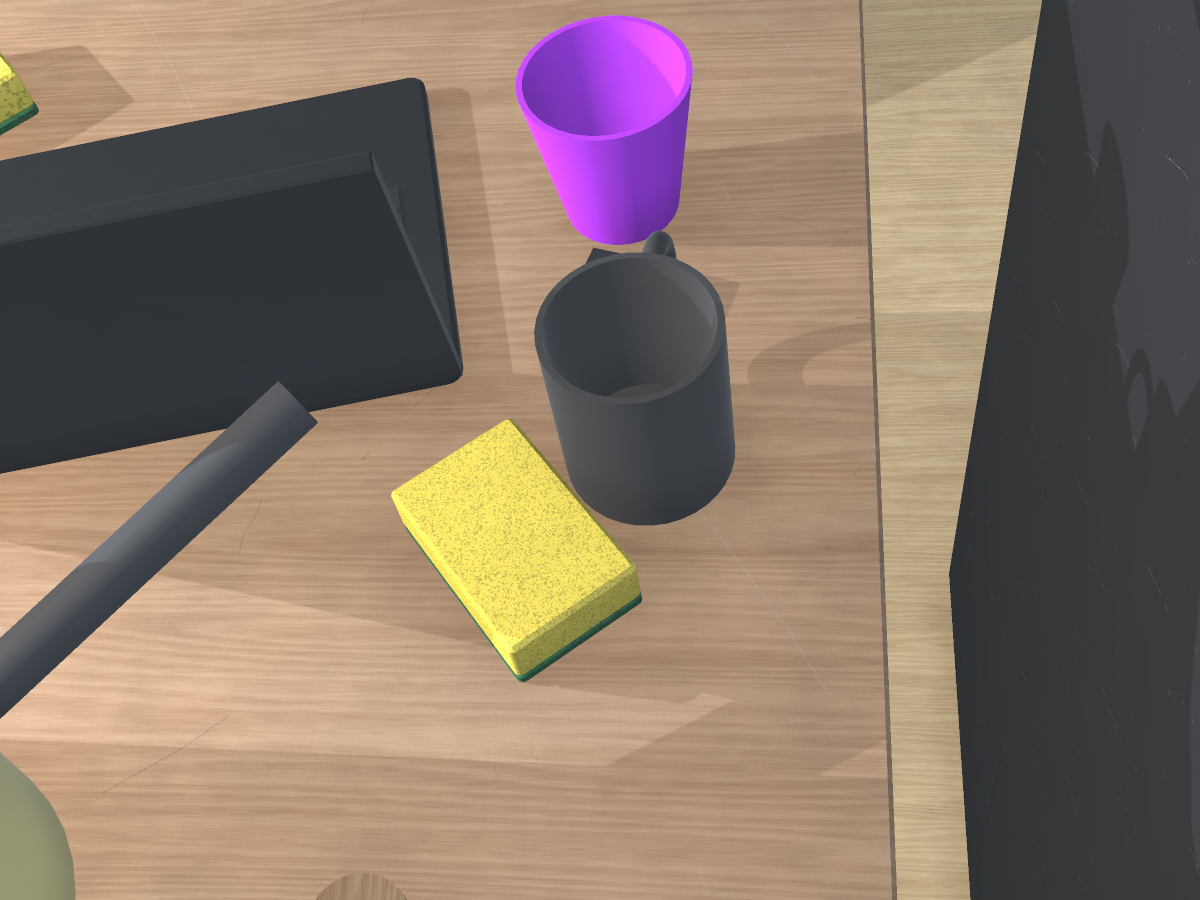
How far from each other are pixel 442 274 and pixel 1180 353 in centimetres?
34.0

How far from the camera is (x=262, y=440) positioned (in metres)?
0.544

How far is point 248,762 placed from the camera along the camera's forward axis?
1.979ft

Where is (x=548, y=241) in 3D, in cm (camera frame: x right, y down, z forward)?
(-2.6, -10.5, 74.0)

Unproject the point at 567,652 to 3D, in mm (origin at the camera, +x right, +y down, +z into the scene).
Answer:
(-14, 84, 611)

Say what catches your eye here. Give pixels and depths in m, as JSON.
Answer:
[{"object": "mug", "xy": [638, 352], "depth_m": 0.659}, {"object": "laptop", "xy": [222, 273], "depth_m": 0.562}]

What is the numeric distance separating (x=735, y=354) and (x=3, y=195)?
40.7 cm

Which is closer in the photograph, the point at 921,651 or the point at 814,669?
the point at 814,669

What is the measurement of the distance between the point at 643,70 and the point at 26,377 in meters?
0.319

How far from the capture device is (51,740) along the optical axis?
0.619 m

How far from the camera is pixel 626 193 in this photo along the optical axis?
2.276 ft

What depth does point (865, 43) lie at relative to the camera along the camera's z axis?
6.766 feet

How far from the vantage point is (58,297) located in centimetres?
55.7

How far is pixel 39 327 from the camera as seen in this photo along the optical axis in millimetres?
576

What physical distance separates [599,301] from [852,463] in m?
0.133

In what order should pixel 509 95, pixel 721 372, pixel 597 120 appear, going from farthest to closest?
pixel 509 95, pixel 597 120, pixel 721 372

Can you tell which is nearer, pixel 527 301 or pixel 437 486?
pixel 437 486

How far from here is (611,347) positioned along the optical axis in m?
0.652
